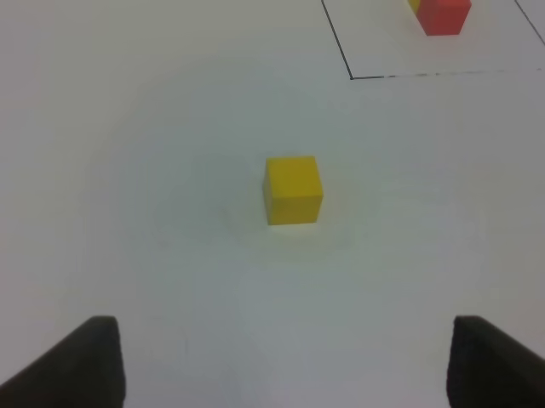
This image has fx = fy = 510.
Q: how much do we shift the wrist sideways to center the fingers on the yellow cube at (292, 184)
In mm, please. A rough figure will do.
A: right 10 millimetres
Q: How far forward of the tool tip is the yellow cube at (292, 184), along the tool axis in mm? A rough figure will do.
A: 269 millimetres
